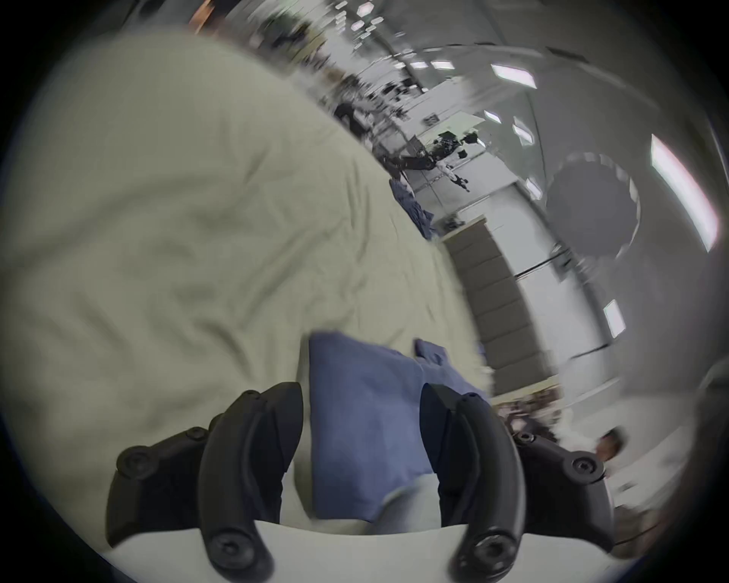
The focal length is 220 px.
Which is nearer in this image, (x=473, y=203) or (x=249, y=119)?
(x=249, y=119)

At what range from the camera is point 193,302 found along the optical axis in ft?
0.346

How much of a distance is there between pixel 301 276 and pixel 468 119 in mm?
4695

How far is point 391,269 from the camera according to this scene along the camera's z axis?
15.05 inches

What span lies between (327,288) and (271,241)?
73 mm

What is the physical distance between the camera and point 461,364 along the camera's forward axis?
1.756 feet

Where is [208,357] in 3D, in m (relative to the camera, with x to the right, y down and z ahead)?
(-0.092, 0.038, 0.101)

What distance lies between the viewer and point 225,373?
4.16 inches

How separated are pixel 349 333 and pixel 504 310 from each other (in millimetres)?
1206

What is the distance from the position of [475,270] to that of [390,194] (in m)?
0.892

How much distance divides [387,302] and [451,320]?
0.375 meters

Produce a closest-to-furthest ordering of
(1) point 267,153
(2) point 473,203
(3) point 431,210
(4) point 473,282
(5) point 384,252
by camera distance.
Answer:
1. (1) point 267,153
2. (5) point 384,252
3. (4) point 473,282
4. (2) point 473,203
5. (3) point 431,210

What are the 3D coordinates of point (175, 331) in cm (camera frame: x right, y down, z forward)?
(-10.6, 2.2, 8.9)

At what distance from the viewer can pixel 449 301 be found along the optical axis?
698 millimetres

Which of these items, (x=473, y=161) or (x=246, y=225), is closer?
(x=246, y=225)

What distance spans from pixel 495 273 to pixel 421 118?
5.777 meters

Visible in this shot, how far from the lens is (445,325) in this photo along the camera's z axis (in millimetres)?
534

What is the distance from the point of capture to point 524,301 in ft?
3.358

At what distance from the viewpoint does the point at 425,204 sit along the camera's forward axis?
3.348m

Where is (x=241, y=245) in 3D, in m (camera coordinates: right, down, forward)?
(-0.098, -0.038, 0.151)

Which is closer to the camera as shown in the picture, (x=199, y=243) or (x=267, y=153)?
(x=199, y=243)

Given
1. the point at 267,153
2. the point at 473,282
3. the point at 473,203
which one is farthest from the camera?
the point at 473,203

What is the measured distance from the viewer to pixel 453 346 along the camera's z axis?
531mm
